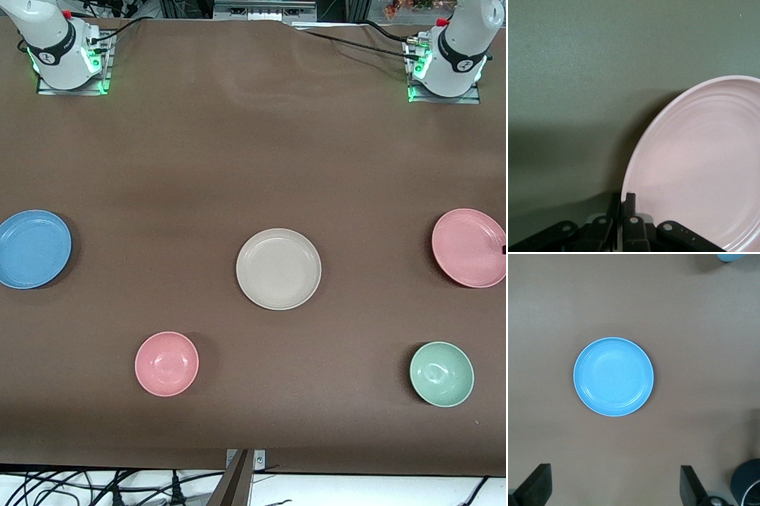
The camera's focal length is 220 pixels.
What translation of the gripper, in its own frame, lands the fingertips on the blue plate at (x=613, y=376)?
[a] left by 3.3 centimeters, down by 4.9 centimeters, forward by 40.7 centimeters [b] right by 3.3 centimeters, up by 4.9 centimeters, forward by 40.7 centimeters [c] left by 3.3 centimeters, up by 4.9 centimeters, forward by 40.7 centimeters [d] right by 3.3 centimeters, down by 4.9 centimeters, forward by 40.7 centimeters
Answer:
[c]
